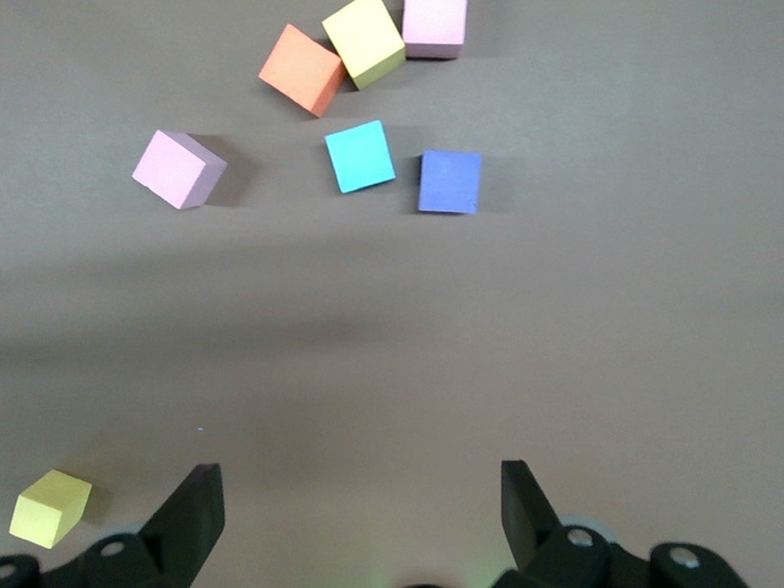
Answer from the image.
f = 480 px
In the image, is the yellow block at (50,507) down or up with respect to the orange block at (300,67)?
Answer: Down.
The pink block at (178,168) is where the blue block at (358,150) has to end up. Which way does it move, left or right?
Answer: Left.
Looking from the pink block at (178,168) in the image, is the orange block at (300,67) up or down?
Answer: Up.
